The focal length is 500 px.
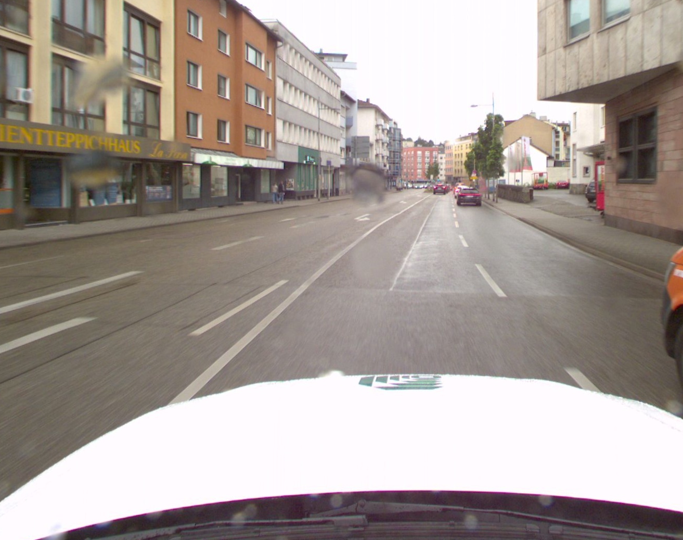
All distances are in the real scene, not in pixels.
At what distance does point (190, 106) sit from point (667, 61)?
23316mm

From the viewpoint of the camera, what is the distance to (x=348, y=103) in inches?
2697

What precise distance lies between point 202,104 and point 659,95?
2360cm

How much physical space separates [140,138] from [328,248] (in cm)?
1555

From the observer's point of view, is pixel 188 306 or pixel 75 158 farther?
pixel 75 158

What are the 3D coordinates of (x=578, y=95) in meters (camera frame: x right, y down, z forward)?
(8.13, -5.81, 15.86)

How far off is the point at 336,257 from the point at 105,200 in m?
15.1

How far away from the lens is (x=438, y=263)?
1032 centimetres

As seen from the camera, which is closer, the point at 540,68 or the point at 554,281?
the point at 554,281

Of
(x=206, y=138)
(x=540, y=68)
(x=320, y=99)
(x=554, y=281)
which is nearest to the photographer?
(x=554, y=281)

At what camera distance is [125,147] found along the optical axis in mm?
21264

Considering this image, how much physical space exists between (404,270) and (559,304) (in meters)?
3.30

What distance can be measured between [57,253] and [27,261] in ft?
3.80

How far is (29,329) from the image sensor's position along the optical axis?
20.0 ft

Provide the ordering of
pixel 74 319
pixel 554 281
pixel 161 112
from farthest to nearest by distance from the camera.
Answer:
pixel 161 112 > pixel 554 281 > pixel 74 319

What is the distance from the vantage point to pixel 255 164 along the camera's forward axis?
34265 millimetres

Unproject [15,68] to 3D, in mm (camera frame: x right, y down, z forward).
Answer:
(-10877, -6709, 17301)

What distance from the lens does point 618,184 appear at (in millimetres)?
16389

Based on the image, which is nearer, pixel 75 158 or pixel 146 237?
pixel 146 237

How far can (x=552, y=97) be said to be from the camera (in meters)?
16.3

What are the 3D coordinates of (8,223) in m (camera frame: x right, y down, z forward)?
(-10.54, -1.58, 17.35)

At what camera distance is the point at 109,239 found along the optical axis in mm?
16864

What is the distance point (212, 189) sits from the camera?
35888 millimetres
